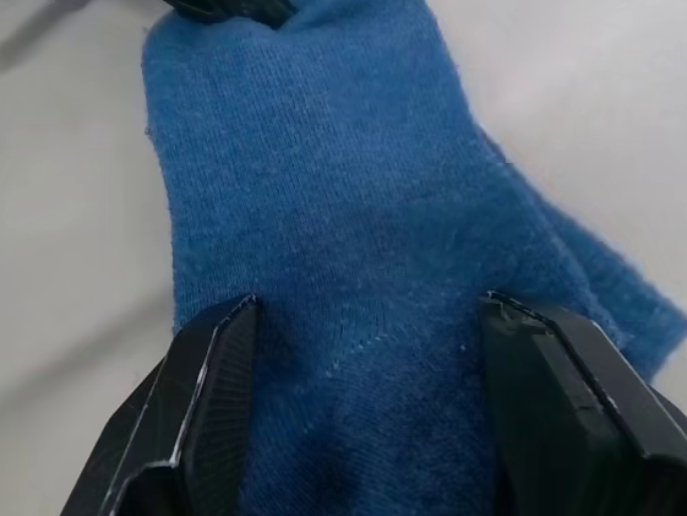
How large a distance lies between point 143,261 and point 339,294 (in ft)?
0.152

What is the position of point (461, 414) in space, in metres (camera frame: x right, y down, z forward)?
(0.022, 0.030, 0.090)

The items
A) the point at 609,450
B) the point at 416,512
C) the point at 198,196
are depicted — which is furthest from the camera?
the point at 198,196

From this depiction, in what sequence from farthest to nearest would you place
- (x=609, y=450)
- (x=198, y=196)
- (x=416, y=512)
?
(x=198, y=196)
(x=416, y=512)
(x=609, y=450)

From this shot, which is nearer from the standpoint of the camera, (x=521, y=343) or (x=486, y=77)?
(x=521, y=343)

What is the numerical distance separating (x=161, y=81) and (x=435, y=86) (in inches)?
2.89

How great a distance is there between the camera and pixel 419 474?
8.5 cm

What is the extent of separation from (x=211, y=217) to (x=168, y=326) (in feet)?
0.086

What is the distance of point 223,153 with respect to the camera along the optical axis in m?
0.115

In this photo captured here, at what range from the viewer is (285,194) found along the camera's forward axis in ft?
0.357

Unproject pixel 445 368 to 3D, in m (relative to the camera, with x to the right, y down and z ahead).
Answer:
(0.020, 0.022, 0.094)

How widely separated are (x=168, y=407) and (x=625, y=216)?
10.4 centimetres

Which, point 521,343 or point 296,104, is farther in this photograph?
point 296,104

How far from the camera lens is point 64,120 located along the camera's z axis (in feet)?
0.429

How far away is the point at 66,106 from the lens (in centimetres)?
13.4

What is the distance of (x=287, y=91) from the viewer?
4.73 inches

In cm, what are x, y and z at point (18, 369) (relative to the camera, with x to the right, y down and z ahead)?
(-7.2, 2.5, 10.2)

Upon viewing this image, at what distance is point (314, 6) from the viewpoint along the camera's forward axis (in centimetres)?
13.2

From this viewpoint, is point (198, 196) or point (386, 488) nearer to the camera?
point (386, 488)

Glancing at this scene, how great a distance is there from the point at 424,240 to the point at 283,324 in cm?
3.5

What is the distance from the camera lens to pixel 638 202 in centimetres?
11.3

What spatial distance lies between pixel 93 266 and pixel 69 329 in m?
0.015

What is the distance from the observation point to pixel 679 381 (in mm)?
92
